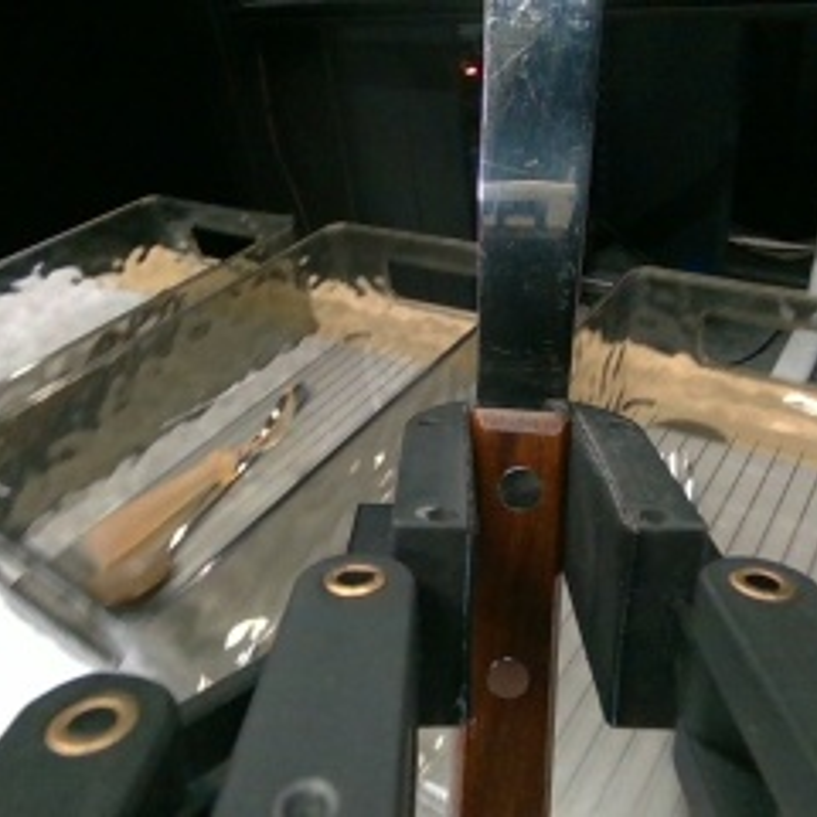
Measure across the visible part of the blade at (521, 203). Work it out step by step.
True size ≈ 1.2 cm
Edge pixels: (483, 202), (585, 205)
Size in pixels = √((585 − 483)² + (205 − 202)²) = 102 px
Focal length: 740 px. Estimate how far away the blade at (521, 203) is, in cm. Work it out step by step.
Distance = focal length × true size / size in pixels = 740 × 1.2 / 102 = 8.7 cm
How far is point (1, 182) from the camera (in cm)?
88.3
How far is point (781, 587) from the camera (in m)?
0.067
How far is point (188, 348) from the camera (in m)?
0.385
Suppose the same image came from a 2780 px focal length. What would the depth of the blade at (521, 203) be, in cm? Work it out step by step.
Distance = focal length × true size / size in pixels = 2780 × 1.2 / 102 = 32.7 cm
